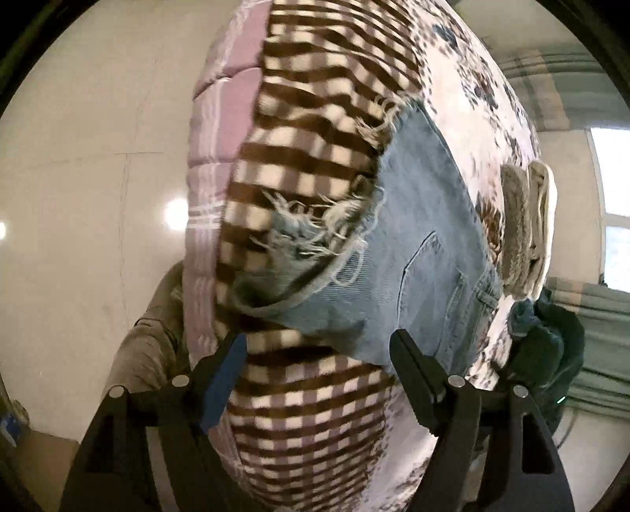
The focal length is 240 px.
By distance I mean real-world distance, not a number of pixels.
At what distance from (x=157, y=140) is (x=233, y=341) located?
0.670m

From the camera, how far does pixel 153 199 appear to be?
0.512 metres

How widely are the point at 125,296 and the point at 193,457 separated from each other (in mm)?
669

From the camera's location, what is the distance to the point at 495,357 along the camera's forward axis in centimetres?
46.4

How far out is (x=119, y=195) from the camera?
1.498ft

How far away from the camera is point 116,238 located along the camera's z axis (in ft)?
1.547

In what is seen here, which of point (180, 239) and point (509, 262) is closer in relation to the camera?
point (509, 262)

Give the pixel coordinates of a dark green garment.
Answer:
(551,335)

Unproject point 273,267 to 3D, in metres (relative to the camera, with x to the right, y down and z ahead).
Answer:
(-0.022, -0.001, 0.122)

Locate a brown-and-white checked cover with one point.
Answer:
(315, 79)

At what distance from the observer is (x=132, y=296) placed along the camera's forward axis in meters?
0.511

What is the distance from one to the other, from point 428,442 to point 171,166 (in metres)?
0.799

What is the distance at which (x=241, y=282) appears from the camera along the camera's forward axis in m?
0.121

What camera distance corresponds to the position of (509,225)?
1.250ft

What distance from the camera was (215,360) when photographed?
8.7 cm

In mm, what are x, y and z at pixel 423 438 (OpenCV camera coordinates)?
(144, 229, 244)

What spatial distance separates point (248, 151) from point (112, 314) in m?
0.674
